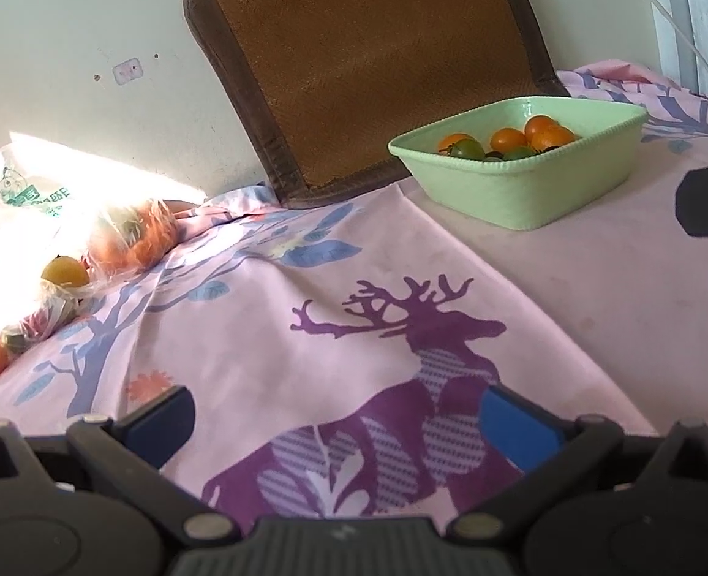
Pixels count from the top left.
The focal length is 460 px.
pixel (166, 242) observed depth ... 47.8cm
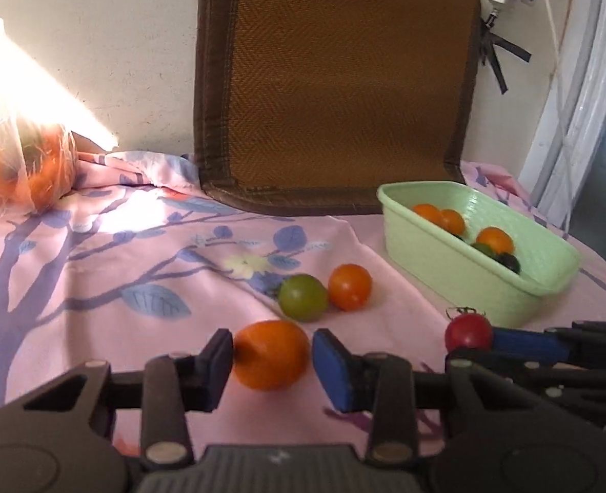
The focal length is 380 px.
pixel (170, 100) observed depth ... 35.0cm
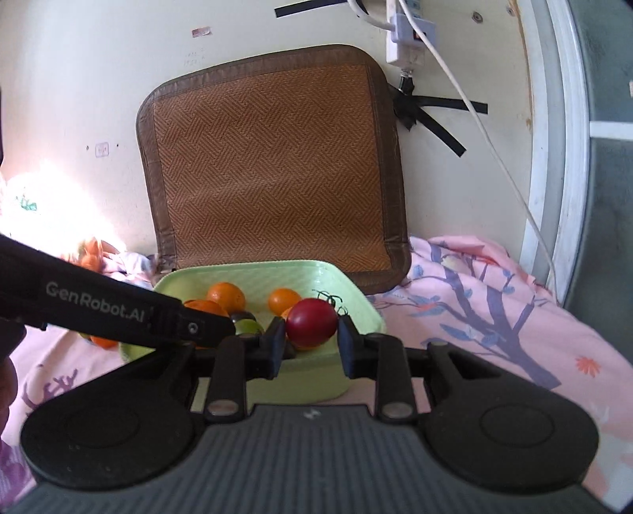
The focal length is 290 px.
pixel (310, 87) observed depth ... 35.2cm
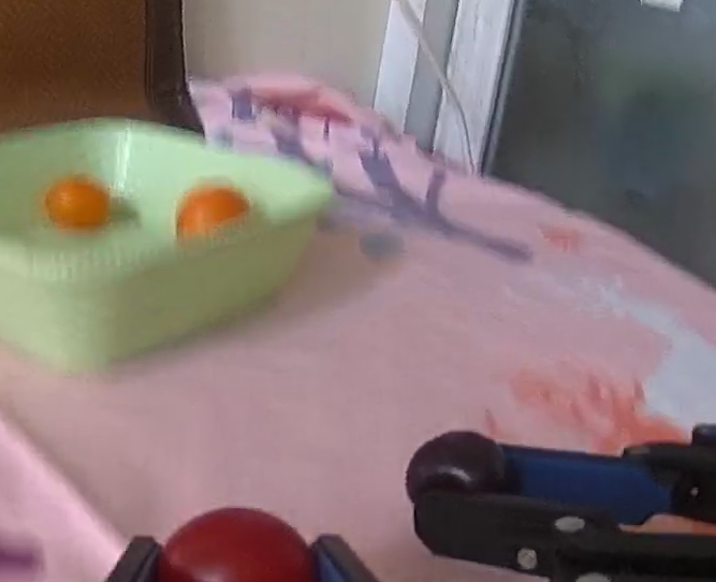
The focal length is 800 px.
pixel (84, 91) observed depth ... 52.7cm
